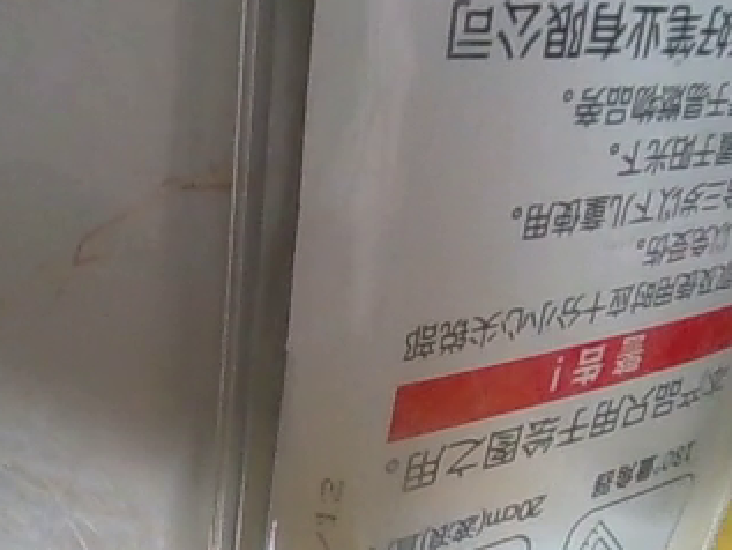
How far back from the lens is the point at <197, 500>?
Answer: about 82 mm
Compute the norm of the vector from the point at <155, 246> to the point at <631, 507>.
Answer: about 78 mm
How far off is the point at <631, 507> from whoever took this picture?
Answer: about 121 mm
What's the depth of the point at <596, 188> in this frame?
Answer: about 93 mm
